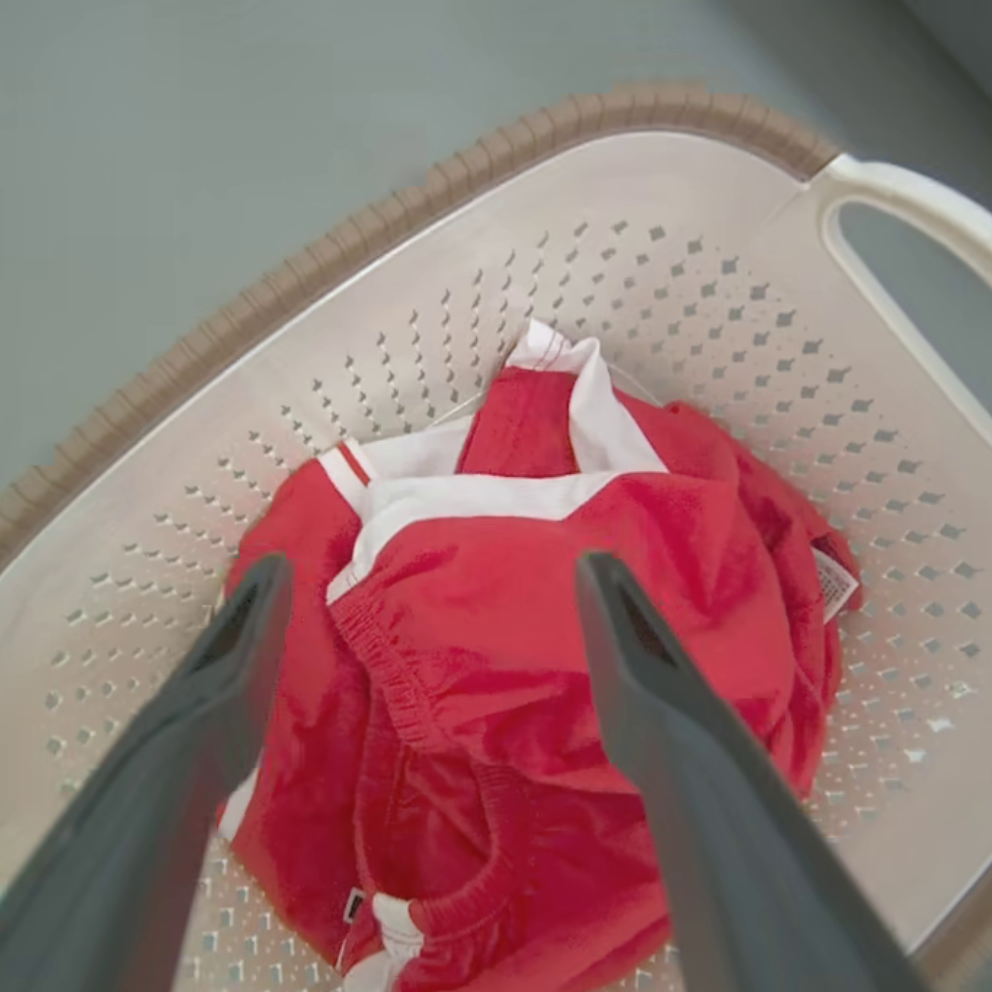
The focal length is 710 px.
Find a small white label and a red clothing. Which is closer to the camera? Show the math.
Small white label: at (837, 579), depth: about 24.4 cm
Red clothing: at (442, 802), depth: about 20.2 cm
Compare the depths: 20.2 < 24.4
Answer: red clothing
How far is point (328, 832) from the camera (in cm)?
22.0
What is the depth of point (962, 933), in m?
0.17
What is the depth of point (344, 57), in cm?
32.0
